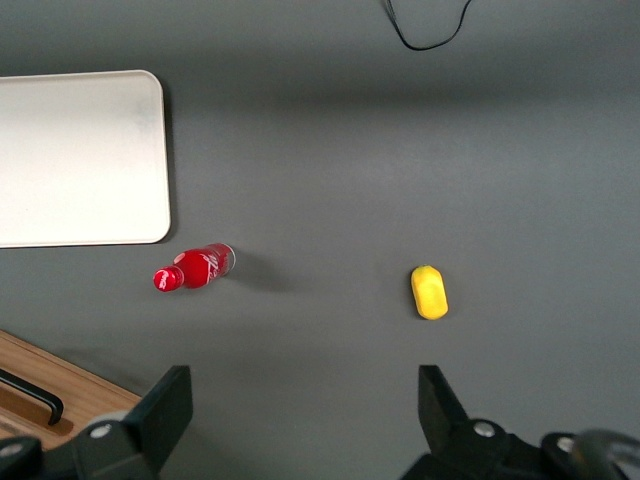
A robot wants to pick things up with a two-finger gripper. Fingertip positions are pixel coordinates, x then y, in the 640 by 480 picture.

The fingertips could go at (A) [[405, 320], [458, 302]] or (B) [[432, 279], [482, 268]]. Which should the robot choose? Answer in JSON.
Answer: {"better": "A", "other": "finger_hits_object"}

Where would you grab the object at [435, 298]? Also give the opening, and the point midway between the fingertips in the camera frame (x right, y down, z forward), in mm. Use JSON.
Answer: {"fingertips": [[406, 295], [446, 286]], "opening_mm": 62, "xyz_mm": [154, 77, 584]}

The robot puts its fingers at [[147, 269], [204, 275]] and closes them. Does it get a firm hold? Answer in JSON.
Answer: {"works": true}

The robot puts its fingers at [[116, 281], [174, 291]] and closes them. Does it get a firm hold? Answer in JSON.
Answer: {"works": false, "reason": "finger_hits_object"}

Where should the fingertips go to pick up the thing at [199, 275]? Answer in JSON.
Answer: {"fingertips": [[174, 254], [189, 292]]}

